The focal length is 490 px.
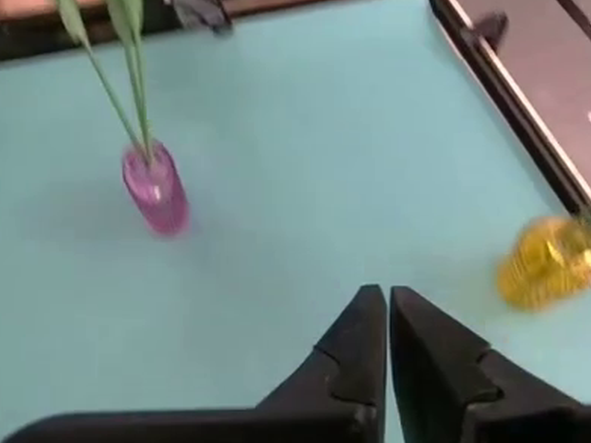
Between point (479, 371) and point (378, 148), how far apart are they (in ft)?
1.633

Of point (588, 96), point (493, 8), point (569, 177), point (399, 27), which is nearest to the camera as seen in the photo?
point (569, 177)

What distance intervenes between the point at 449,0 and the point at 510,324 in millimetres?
449

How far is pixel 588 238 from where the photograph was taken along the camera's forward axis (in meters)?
0.378

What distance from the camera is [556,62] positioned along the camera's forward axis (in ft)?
6.101

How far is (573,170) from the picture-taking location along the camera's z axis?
1.744 feet

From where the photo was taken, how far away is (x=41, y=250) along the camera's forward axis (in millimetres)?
484

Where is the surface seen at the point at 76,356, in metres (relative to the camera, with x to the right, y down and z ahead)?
(-0.184, 0.114, 0.438)

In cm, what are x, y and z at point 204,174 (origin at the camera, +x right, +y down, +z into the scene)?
(-9.3, -4.9, 52.8)

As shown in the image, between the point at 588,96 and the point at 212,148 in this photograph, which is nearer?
the point at 212,148

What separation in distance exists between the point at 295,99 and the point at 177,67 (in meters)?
0.145

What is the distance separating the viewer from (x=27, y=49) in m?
0.585

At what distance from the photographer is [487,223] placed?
50.4cm

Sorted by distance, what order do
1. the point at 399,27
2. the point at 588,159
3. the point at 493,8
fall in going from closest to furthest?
1. the point at 399,27
2. the point at 588,159
3. the point at 493,8

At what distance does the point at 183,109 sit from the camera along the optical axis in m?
0.567

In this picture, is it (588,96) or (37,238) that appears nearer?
(37,238)

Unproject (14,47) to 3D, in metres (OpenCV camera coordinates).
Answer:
(-0.309, -0.192, 0.577)

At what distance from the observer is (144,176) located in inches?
17.41

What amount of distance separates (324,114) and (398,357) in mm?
502

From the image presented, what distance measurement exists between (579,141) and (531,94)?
255mm

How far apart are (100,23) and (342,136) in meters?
0.329

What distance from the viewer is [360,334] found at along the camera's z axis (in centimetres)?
7.8

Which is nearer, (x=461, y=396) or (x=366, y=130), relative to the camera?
(x=461, y=396)
